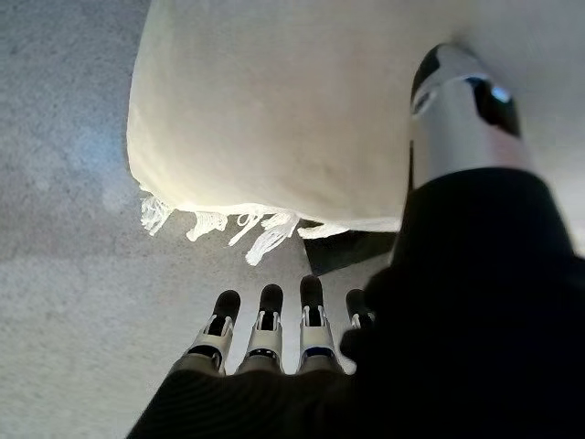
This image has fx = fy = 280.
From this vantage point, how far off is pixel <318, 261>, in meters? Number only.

0.464

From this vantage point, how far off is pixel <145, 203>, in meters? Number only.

0.307

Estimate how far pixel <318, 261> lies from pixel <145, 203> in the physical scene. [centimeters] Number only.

27.2

